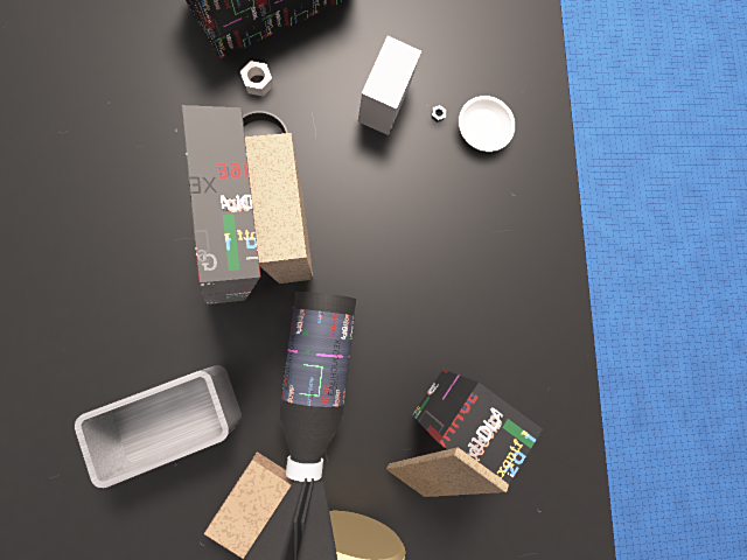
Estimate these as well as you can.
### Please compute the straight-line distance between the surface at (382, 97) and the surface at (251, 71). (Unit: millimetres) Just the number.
137

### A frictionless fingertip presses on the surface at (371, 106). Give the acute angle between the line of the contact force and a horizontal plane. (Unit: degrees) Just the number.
0

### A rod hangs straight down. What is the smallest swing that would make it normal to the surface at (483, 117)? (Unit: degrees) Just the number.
0

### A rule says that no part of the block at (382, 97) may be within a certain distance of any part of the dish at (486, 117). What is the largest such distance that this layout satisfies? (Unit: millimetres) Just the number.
57

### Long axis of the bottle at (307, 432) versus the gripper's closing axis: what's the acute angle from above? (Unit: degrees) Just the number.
84

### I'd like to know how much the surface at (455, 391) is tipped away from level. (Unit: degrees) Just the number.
90

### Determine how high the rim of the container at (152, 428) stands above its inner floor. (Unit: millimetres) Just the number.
47

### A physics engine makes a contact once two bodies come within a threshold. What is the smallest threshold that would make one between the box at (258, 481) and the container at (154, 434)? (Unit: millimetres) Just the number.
30

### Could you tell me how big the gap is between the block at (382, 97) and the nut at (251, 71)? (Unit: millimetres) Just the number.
89

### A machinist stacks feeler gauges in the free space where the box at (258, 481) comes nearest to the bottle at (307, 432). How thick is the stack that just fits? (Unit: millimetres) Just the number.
6

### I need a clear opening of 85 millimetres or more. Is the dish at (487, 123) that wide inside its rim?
No

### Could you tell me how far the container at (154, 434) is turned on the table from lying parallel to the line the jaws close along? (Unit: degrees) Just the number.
21

